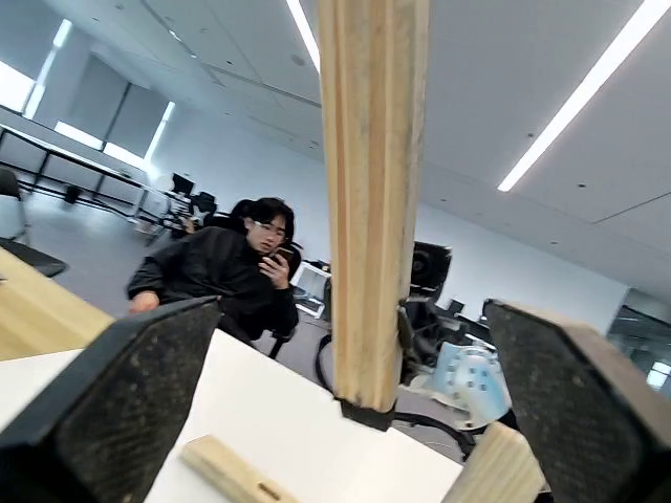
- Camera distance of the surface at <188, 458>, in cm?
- 34.4 centimetres.
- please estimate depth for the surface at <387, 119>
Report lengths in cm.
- 13.2 centimetres.
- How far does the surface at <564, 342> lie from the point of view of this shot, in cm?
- 6.0 centimetres.
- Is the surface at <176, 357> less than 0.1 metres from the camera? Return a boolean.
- True
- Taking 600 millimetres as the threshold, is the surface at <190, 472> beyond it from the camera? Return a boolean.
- False
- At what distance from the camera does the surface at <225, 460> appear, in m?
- 0.354 metres.
